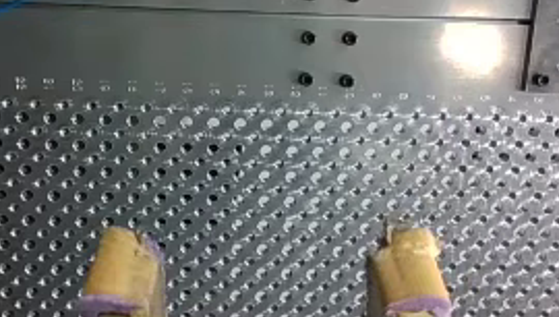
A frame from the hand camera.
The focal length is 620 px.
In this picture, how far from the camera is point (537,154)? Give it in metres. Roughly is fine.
0.47
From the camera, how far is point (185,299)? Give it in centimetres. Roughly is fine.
49
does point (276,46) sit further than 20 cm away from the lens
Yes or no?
Yes.
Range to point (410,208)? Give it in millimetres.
479
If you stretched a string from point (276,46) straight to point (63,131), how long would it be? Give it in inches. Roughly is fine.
7
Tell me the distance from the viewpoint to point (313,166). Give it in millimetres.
466
